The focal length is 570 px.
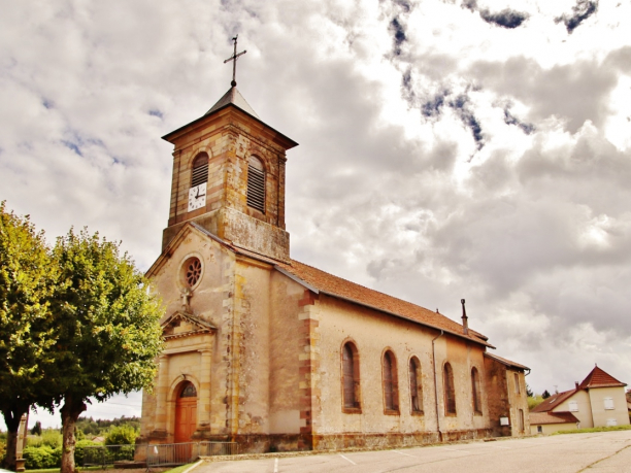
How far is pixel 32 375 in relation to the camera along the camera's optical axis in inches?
589

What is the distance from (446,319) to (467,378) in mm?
7589

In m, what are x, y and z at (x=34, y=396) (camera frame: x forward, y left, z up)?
(15.93, 7.66, -4.36)

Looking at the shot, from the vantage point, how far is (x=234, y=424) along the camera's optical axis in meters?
19.2

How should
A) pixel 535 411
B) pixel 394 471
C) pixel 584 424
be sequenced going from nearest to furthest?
1. pixel 394 471
2. pixel 584 424
3. pixel 535 411

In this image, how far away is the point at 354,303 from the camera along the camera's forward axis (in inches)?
901

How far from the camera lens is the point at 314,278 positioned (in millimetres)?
24235

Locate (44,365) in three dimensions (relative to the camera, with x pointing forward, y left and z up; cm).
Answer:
(1521, 705, -336)

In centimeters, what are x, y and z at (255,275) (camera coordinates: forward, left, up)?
(2177, 227, -148)

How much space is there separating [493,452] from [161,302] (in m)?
12.5

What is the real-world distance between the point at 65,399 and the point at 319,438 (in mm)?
8071

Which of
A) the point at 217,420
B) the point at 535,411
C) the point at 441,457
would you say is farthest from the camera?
the point at 535,411

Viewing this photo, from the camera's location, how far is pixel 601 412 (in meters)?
55.0

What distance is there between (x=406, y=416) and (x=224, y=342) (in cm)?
933

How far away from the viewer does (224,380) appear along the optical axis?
1975cm

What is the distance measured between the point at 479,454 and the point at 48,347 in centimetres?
1237

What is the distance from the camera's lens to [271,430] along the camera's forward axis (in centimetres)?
2024

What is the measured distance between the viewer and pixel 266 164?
2544cm

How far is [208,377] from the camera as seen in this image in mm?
20116

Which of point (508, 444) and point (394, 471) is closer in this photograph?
point (394, 471)

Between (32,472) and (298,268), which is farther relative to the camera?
(298,268)

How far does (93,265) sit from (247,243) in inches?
278

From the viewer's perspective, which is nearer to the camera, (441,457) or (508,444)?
(441,457)
